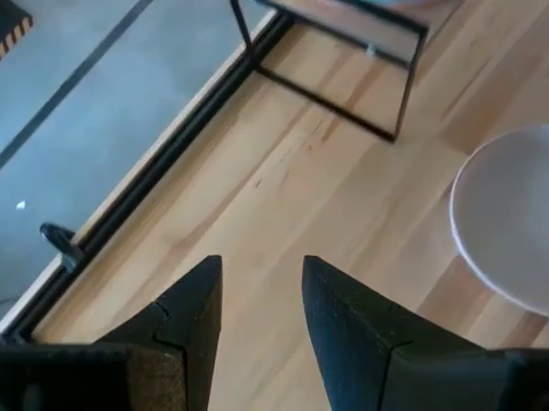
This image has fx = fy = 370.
To be level with the off-white plate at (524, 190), the gripper must still advance 25.2 cm.
To bring the tool in line with the off-white plate, nudge it right.
